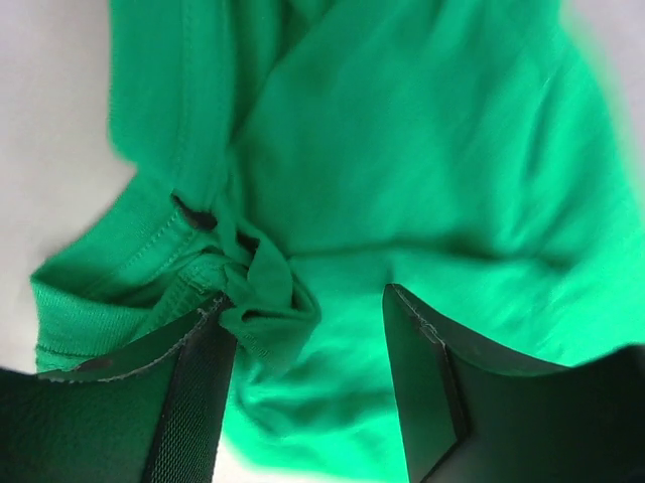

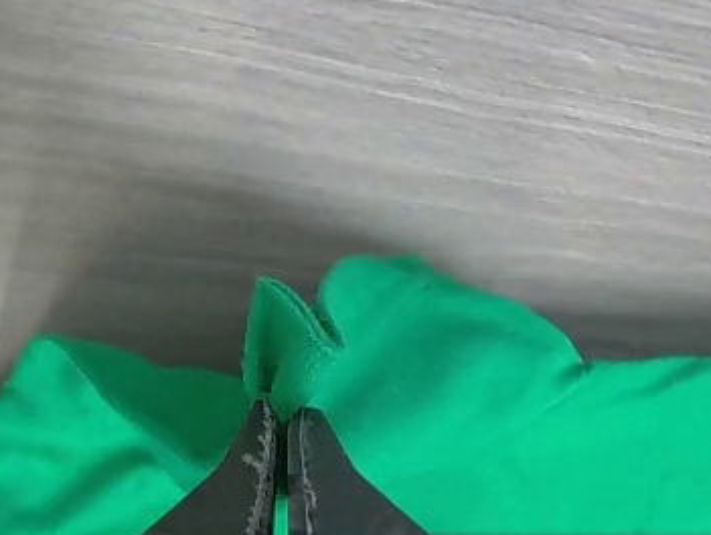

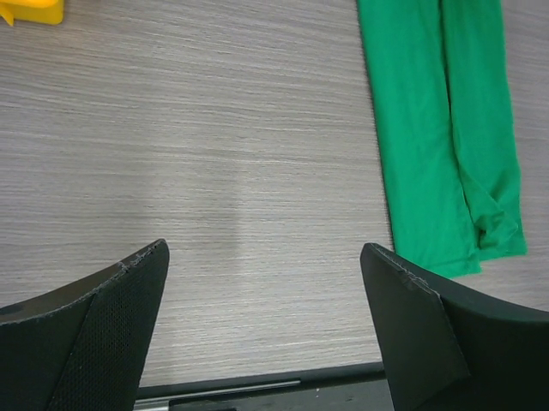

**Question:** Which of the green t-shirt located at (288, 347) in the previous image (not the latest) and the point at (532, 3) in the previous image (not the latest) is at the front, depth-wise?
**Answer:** The green t-shirt located at (288, 347) in the previous image (not the latest).

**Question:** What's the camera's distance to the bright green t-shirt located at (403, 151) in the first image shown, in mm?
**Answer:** About 129 mm.

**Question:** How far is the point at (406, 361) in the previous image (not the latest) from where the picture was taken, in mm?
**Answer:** About 294 mm.

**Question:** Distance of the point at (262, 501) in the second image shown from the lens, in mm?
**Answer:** About 94 mm.

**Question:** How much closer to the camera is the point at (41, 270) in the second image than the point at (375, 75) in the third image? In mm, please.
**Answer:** 147 mm.

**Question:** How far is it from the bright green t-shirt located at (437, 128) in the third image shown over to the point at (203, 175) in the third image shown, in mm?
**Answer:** About 294 mm.

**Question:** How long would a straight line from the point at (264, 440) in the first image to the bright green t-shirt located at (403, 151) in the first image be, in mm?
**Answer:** About 136 mm.

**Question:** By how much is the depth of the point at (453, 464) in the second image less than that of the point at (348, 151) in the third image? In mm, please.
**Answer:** 68 mm.

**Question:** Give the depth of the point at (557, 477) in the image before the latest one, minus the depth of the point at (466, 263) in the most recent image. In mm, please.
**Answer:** -80 mm.

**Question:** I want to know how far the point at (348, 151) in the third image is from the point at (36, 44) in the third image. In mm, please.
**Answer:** About 325 mm.

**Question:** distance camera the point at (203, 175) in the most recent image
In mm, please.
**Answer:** About 340 mm.

